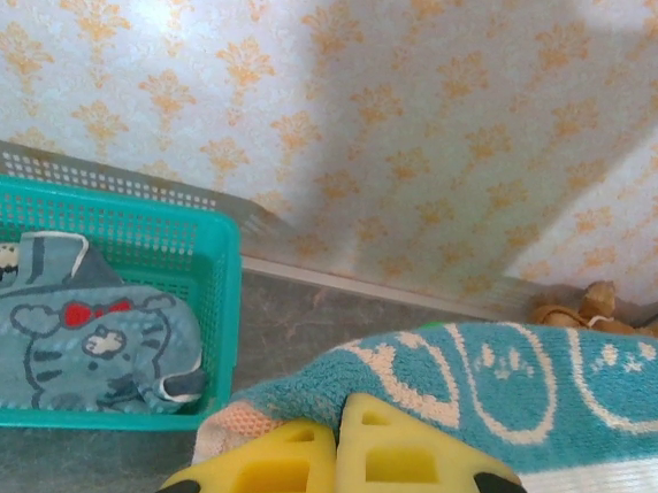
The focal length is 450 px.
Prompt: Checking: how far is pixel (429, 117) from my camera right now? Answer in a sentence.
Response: That's 502 millimeters.

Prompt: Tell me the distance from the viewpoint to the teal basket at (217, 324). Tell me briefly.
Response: Around 492 millimeters.

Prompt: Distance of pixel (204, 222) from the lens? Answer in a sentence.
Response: Pixel (204, 222) sits about 555 millimeters away.

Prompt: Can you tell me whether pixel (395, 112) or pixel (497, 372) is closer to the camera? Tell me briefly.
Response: Should be pixel (497, 372).

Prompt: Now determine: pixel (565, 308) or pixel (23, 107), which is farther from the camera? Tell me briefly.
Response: Pixel (565, 308), I'd say.

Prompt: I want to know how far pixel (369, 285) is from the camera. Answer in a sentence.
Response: It's roughly 726 millimeters from the lens.

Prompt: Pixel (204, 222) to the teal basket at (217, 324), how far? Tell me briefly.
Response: Approximately 135 millimeters.

